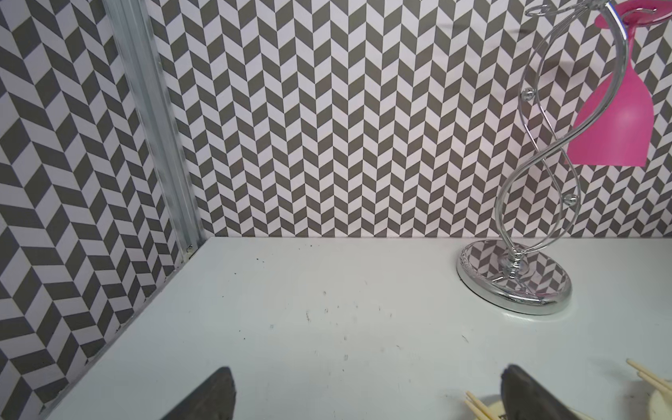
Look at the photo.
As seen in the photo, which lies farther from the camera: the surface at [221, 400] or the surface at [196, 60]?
the surface at [196, 60]
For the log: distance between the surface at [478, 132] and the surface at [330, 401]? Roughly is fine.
418mm
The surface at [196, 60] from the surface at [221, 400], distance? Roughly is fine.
454mm
